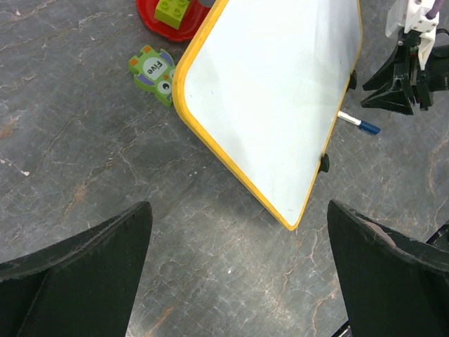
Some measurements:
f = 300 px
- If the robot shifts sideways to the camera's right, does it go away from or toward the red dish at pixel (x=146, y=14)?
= away from
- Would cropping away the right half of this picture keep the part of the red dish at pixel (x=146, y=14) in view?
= yes
